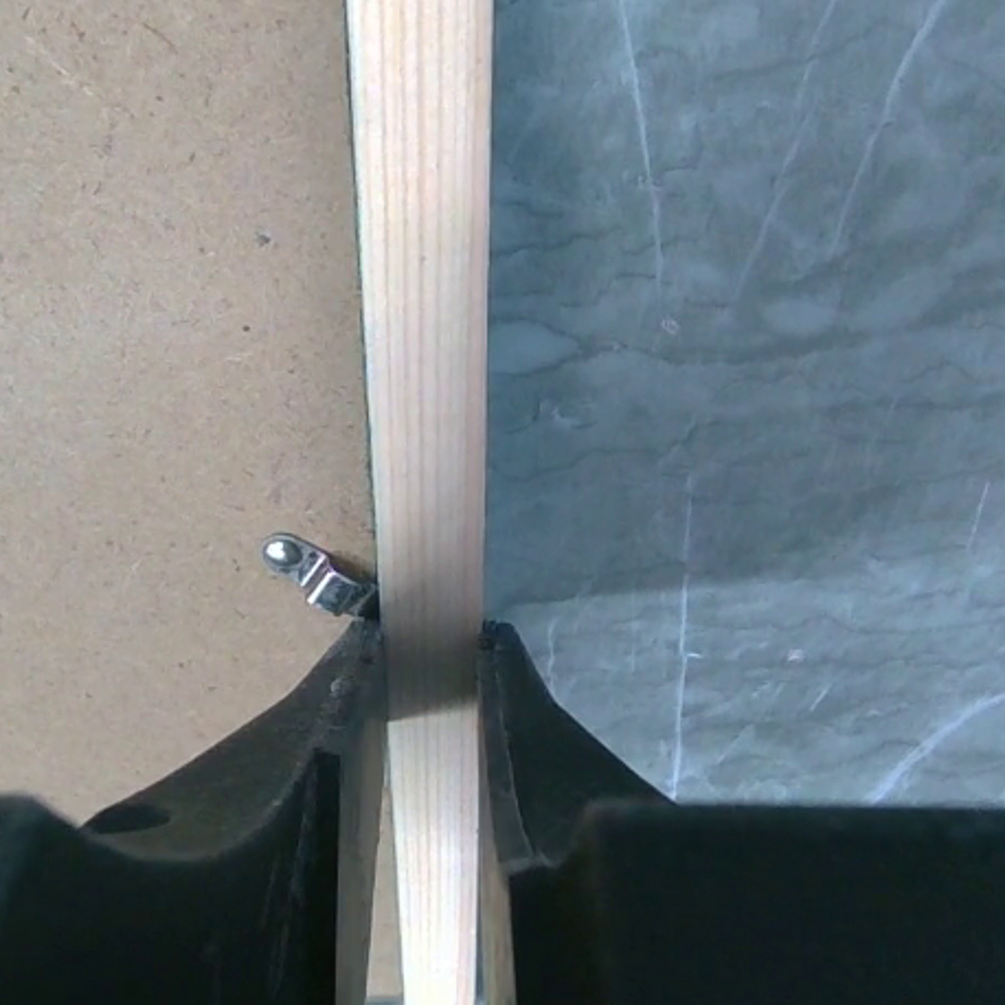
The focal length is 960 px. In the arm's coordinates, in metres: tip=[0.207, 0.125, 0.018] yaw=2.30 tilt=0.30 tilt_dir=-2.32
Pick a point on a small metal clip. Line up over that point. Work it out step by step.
Small metal clip: at (299, 558)
Spot straight below the gripper: (432, 639)
Offset right in the image ≈ -0.020 m
Offset up in the image ≈ 0.012 m
Image right, in the arm's axes = (cos(yaw), sin(yaw)) = (cos(2.30), sin(2.30)) = (-0.666, 0.746)
Image up, in the arm's axes = (-sin(yaw), cos(yaw)) = (-0.746, -0.666)
Move = offset right × image right + offset up × image up = -0.020 × (-0.666, 0.746) + 0.012 × (-0.746, -0.666) = (0.004, -0.023) m
New position = tip + move = (0.207, 0.125) + (0.004, -0.023) = (0.211, 0.102) m
Length of the move = √(0.004² + (-0.023)²) = 0.023 m
Lined up before moving (within 0.02 m)? 0.023 ≥ 0.02, so no
